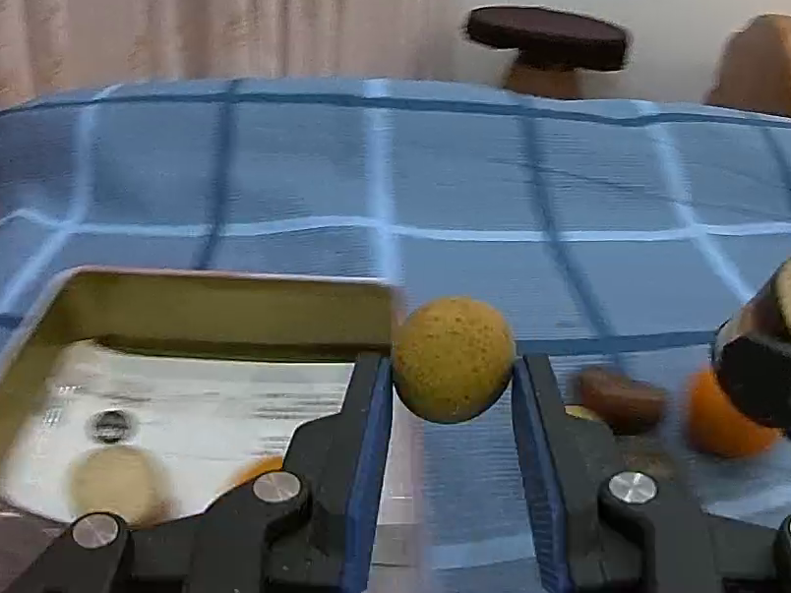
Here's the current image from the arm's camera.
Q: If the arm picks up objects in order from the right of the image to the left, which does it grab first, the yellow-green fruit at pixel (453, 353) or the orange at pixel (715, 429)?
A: the orange
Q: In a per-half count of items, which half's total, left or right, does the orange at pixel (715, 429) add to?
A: right
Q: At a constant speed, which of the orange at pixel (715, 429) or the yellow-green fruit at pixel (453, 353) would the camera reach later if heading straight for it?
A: the orange
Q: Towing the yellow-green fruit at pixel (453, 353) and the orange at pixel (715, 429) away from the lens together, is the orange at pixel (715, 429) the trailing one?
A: no
